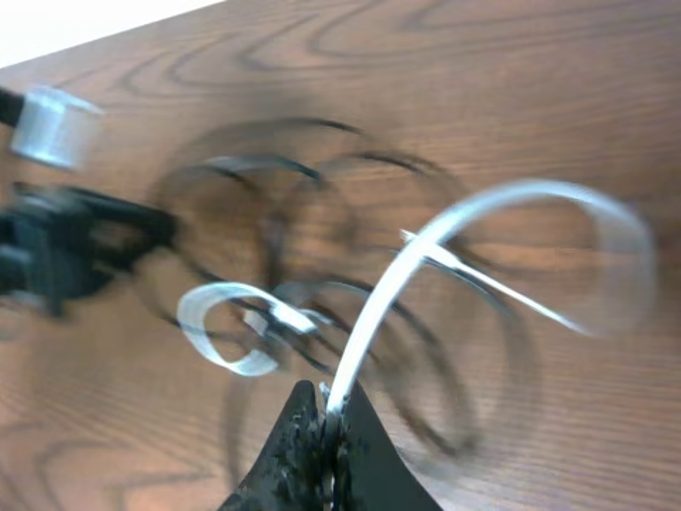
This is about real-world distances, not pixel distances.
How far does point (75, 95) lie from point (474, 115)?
0.57m

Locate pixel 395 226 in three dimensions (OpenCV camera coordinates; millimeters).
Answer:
(44, -24, 376)

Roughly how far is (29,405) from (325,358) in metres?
0.35

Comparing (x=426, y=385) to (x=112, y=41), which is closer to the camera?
(x=426, y=385)

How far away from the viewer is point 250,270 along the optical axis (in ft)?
1.37

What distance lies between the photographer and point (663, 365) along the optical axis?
279 mm

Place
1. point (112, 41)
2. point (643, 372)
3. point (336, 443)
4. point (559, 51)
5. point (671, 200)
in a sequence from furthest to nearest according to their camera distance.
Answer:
point (112, 41)
point (559, 51)
point (671, 200)
point (643, 372)
point (336, 443)

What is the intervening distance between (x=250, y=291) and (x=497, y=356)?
211 millimetres

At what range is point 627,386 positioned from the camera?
28.2cm

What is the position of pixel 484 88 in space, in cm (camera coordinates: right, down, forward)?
(11.9, -13.8, 38.7)

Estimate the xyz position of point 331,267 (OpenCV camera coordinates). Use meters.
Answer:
(-0.008, 0.010, 0.386)

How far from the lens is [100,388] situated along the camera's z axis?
44.0 cm

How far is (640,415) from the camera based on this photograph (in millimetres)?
276

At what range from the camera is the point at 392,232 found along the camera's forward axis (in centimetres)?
37.6

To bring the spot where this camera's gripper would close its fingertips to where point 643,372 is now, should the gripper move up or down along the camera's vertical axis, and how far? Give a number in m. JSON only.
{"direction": "down", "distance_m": 0.035}

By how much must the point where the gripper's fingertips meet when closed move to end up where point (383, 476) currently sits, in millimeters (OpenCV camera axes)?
(11, -7, -37)

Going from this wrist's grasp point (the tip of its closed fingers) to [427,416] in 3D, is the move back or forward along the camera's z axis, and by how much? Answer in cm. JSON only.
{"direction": "forward", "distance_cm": 22.4}

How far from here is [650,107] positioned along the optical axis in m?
0.33

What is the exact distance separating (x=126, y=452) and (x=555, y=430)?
350 mm

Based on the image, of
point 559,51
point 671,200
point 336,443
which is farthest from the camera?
point 559,51

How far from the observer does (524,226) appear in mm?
337

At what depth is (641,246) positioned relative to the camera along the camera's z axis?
0.998 ft

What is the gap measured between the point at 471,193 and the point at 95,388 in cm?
39.5

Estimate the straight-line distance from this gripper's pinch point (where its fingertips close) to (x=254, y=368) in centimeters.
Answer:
30.0

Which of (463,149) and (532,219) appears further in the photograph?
(463,149)

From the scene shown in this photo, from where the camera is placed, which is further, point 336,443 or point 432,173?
point 432,173

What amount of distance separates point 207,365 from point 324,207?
0.566 ft
